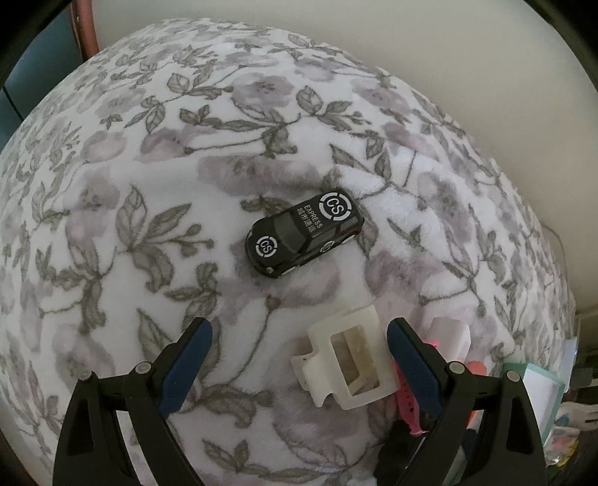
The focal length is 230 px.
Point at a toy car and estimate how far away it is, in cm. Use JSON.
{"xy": [305, 232], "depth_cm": 11.8}
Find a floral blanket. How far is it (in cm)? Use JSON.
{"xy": [150, 187], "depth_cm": 12.8}
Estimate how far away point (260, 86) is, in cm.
18.0
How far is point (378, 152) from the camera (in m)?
0.17
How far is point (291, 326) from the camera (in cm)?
12.7
